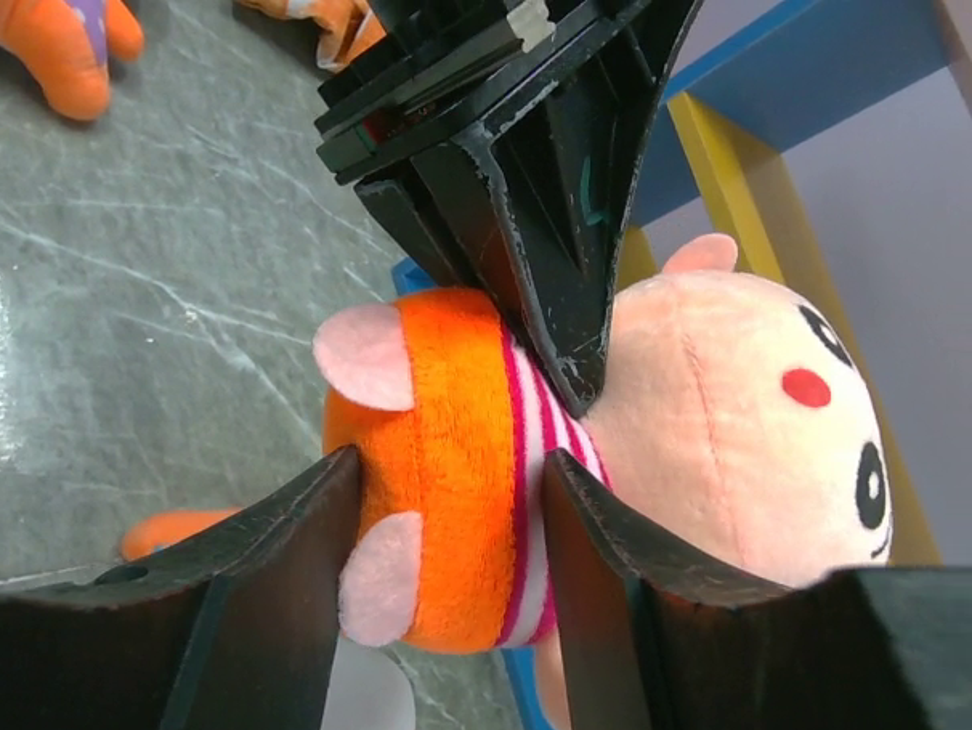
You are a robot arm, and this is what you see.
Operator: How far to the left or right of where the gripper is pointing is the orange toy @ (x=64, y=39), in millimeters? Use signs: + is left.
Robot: +221
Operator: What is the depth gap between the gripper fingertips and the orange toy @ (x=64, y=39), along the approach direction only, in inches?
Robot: 11.1
